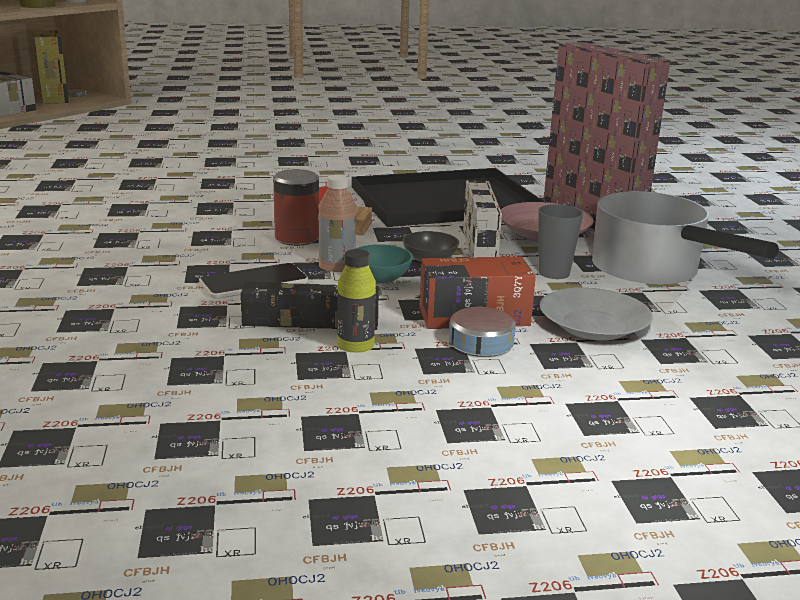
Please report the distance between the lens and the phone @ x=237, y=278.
1.35 metres
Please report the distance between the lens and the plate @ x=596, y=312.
1.29 metres
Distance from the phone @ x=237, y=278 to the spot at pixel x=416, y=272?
0.27 metres
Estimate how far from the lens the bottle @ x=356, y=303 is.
1.14 metres
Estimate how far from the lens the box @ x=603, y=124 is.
1.55 metres
